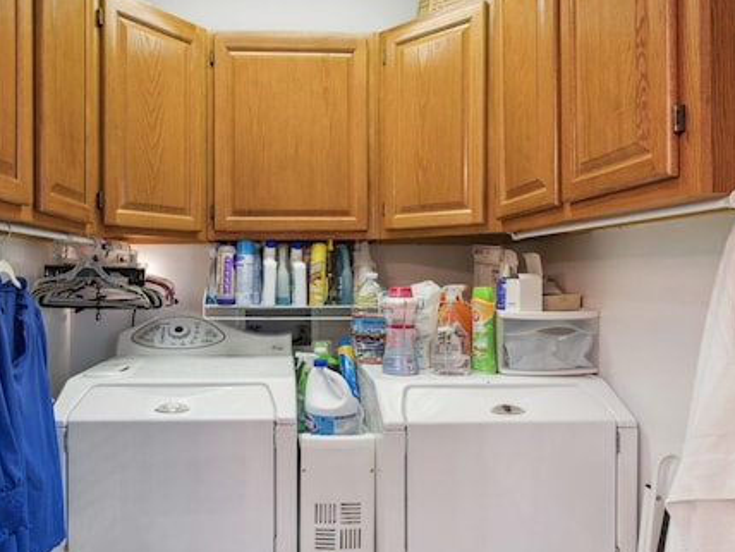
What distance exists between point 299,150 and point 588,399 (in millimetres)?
1297

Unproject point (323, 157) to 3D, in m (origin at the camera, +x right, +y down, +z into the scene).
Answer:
(-0.17, -0.45, 2.05)

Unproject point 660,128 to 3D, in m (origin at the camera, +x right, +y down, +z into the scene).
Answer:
(0.56, -0.28, 1.13)

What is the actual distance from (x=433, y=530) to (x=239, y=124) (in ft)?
5.02

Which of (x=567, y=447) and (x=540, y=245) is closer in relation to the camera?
(x=567, y=447)

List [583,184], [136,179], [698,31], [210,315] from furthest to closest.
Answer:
[210,315] → [136,179] → [583,184] → [698,31]

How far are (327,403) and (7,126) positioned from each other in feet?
3.74

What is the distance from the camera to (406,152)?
6.71 feet

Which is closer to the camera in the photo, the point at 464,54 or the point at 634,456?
the point at 634,456

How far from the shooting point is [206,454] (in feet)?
4.82

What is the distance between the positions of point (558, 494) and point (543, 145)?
3.25 feet

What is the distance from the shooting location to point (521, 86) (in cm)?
173

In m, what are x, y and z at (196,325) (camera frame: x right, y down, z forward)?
(-0.71, 0.21, 2.15)

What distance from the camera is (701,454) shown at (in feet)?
3.67

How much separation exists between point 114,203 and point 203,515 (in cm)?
103

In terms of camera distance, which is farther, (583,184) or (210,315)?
(210,315)

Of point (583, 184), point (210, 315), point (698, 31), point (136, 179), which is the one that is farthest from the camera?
point (210, 315)

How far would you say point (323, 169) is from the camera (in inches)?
80.9

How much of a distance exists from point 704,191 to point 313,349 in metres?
1.55

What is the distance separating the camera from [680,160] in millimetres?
1104

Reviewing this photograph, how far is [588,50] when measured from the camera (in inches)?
54.6

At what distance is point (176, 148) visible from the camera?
6.21ft

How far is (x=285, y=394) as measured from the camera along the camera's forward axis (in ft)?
5.39
